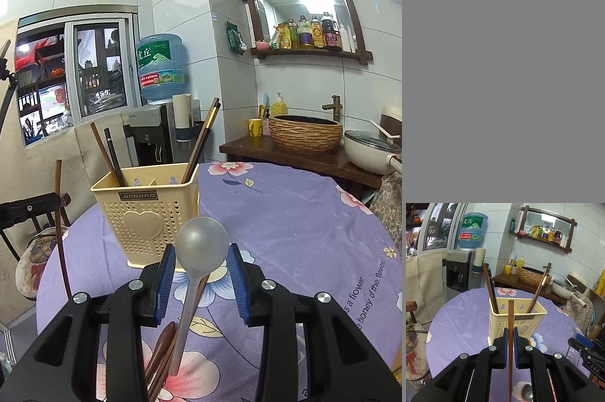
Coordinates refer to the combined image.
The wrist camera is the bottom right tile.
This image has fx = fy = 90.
Which of these two is further from the camera: the brown wooden chopstick at (510,325), the pan at (564,290)? The pan.
Which of these two is further from the camera: the purple flowered tablecloth at (462,319), the cream perforated utensil holder at (519,319)? The purple flowered tablecloth.
Which of these two is further from the camera: the spot at (582,276), the woven basin at (532,276)? The spot at (582,276).
Which of these two is further from the camera: the spot at (523,243), the spot at (430,298)? The spot at (523,243).
Which of these two is further from the camera: the spot at (473,290), the spot at (539,257)? The spot at (539,257).
Which of these two is further from the camera: the spot at (499,282), the spot at (474,302)? The spot at (499,282).
How far does the brown wooden chopstick at (510,325) sit from the woven basin at (532,276)? 817 mm.
